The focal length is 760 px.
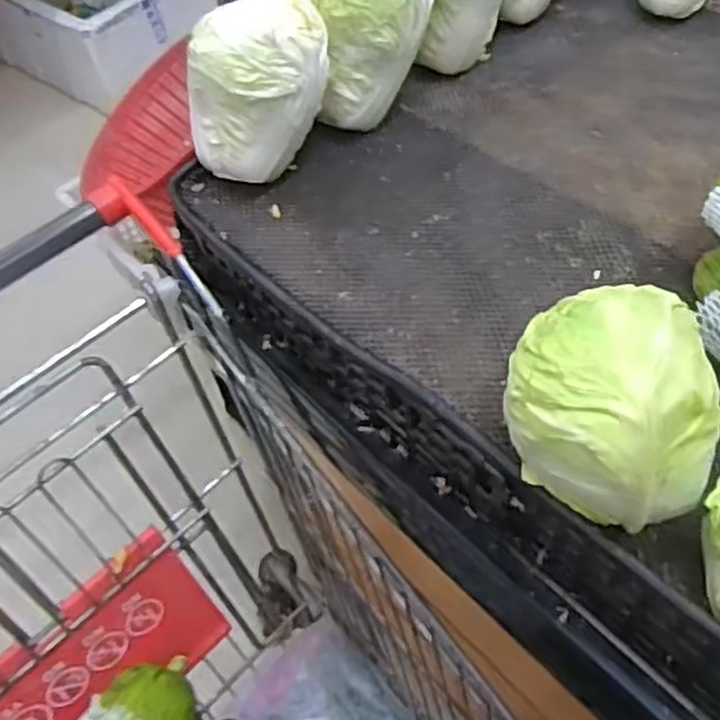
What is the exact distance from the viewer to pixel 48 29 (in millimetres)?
1815

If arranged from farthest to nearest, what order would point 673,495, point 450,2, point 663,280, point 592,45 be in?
point 592,45 > point 450,2 > point 663,280 > point 673,495

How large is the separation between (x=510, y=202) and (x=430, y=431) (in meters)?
0.232

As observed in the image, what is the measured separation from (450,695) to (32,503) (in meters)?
0.429

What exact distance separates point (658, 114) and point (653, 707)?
517 mm

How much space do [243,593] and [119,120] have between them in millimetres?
623

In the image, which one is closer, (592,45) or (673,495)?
(673,495)

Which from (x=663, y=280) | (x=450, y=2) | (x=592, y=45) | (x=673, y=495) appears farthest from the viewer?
(x=592, y=45)

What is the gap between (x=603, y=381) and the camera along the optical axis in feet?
1.345

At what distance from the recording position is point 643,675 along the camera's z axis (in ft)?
1.731

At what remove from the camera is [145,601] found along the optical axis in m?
0.745

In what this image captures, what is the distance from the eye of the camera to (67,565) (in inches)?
26.65

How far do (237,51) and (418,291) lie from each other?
240mm

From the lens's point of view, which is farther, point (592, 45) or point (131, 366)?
point (592, 45)

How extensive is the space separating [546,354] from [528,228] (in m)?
0.241

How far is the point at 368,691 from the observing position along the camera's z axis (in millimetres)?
871

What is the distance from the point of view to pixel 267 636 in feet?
2.907

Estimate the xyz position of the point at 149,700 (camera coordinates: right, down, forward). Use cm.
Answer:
(-15.5, 24.9, 63.4)

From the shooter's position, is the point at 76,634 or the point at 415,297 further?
the point at 76,634

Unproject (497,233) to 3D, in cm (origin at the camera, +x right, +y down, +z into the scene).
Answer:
(12.0, -11.2, 64.6)

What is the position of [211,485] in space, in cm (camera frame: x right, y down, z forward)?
(-13.6, 11.2, 74.9)

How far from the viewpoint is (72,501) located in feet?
2.142

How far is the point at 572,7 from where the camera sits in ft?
2.692
